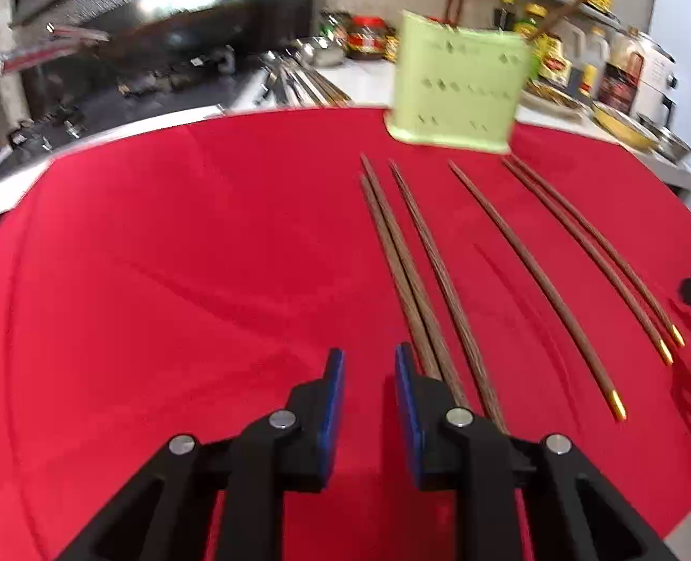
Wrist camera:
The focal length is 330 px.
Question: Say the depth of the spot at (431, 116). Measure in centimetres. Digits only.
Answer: 29.5

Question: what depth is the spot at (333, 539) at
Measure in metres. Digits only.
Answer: 0.099

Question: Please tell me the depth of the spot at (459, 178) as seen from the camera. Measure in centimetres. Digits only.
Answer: 26.7

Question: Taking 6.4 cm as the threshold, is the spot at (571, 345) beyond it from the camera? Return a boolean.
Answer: true

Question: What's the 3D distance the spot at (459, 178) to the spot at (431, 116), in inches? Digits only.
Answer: 3.3

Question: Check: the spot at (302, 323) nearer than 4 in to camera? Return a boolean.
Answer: false

